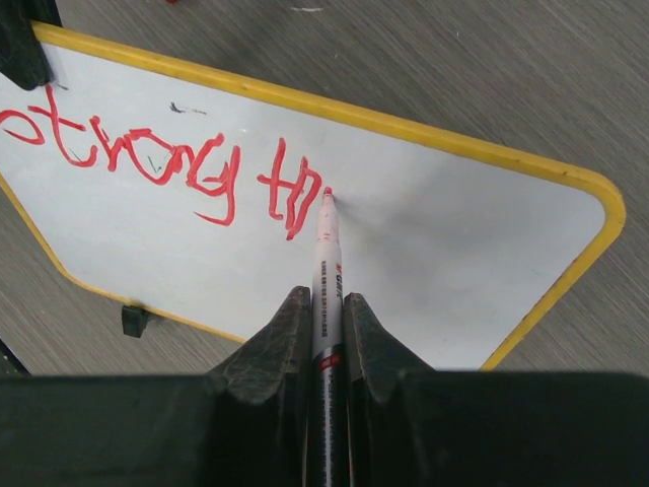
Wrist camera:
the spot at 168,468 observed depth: 3.1 centimetres
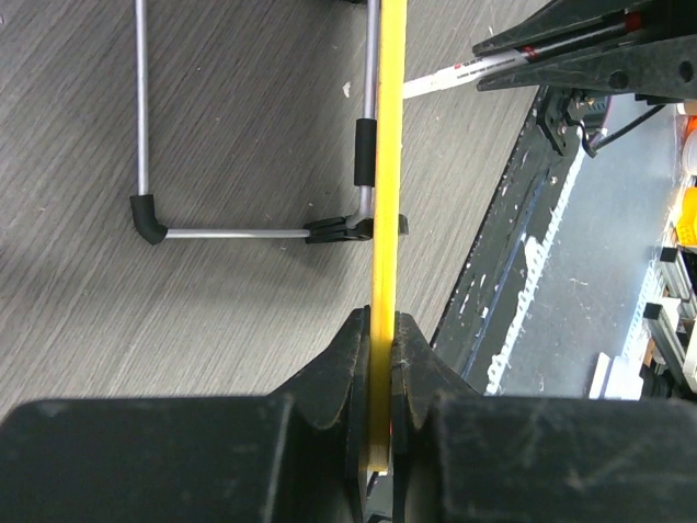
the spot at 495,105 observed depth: 43.8 centimetres
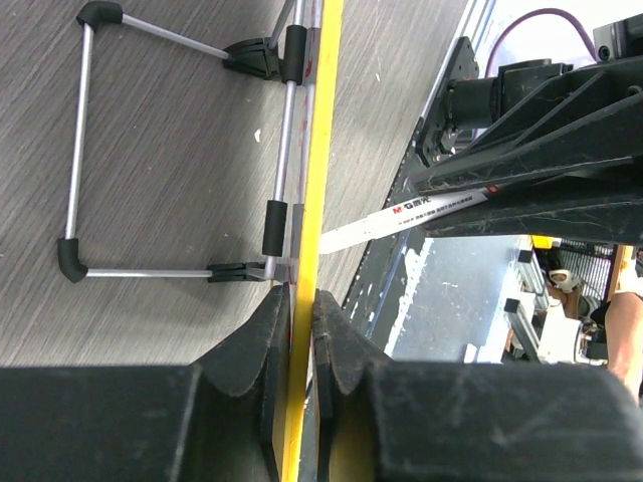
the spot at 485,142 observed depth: 18.0 centimetres
